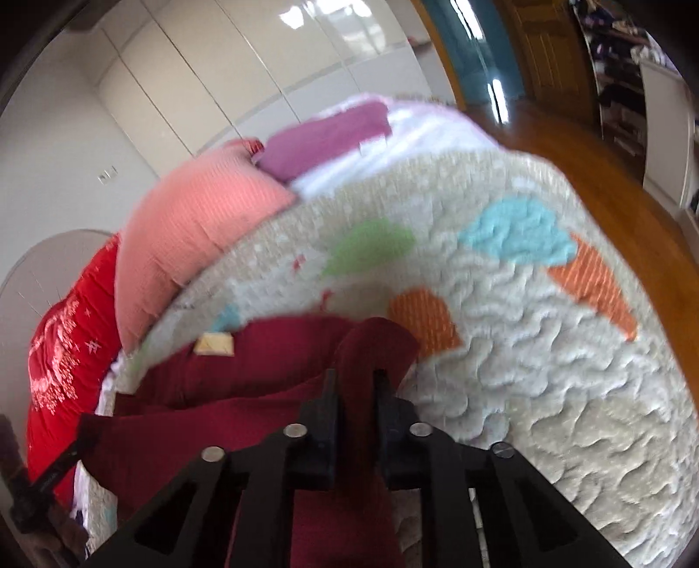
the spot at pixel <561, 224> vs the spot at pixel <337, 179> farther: The spot at pixel <337, 179>
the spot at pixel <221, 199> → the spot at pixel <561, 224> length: 41.3cm
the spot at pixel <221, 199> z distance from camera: 34.2cm
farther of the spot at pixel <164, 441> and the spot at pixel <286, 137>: The spot at pixel <286, 137>
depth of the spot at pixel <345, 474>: 9.6cm
